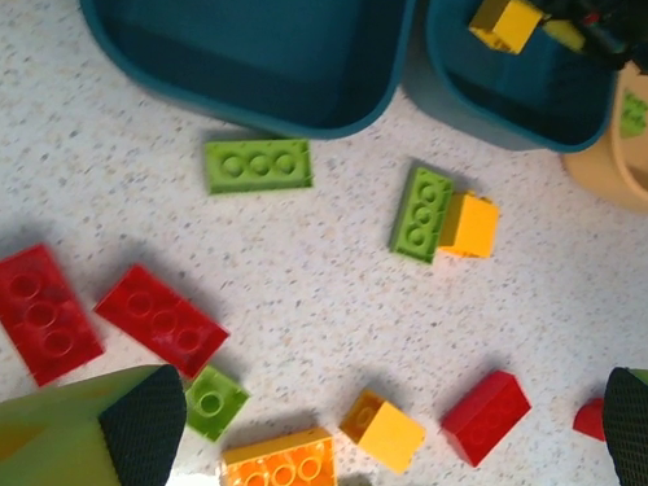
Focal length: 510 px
If the yellow brick located at [376, 425] stays put and the red lego located at [27, 292] is nudged so they separate, which way is the red lego located at [27, 292] nudged, left or right, as the camera sees it?
Left

Which of left or right would make the claim 'the red lego located at [27, 292] isn't on the gripper's ___' the truth, judging by the camera view?
Right

